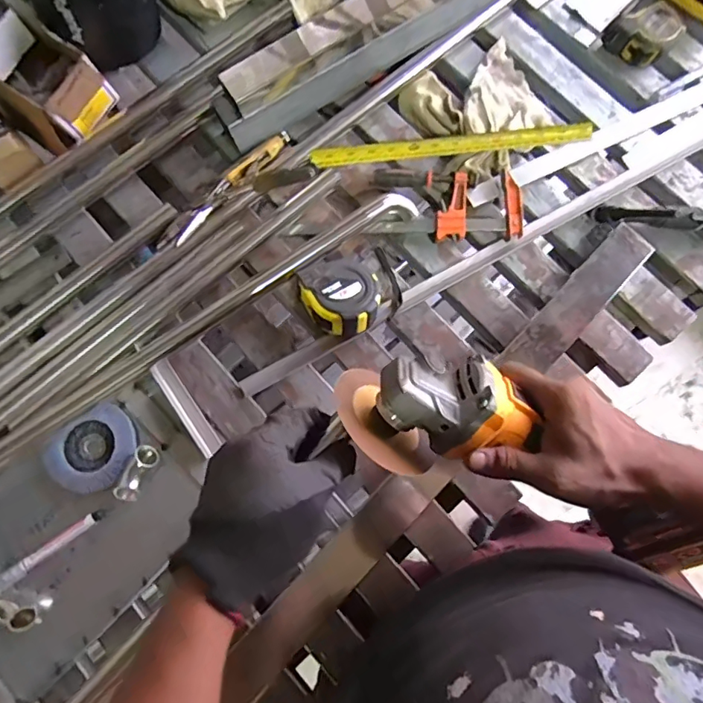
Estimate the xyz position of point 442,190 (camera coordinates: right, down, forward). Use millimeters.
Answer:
(114, -201, 634)

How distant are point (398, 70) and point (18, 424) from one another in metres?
0.622

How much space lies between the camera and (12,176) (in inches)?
23.65

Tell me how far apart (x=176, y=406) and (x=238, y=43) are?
48.0 centimetres

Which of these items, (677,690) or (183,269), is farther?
(183,269)

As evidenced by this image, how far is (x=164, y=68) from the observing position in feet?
2.202

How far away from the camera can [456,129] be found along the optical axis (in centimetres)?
63.1

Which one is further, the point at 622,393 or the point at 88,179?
the point at 622,393

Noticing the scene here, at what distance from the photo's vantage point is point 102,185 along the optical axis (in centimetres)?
63.1

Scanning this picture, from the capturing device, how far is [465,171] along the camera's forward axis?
61.7 cm

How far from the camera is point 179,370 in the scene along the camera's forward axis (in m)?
0.578

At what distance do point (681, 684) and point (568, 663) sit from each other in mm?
56

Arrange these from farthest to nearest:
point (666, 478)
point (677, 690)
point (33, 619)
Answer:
1. point (33, 619)
2. point (666, 478)
3. point (677, 690)

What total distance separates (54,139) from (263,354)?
37.2cm

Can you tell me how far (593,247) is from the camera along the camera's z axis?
614mm

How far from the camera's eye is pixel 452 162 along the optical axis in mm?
619

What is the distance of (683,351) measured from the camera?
1.427 metres

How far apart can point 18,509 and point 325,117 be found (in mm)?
596

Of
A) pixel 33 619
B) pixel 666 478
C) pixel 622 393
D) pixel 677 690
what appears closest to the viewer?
pixel 677 690

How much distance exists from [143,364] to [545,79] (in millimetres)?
638

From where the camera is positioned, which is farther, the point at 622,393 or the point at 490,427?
the point at 622,393

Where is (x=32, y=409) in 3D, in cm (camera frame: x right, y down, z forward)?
(-35.2, 6.4, 56.0)

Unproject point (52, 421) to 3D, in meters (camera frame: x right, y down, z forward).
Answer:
(-0.329, 0.077, 0.560)
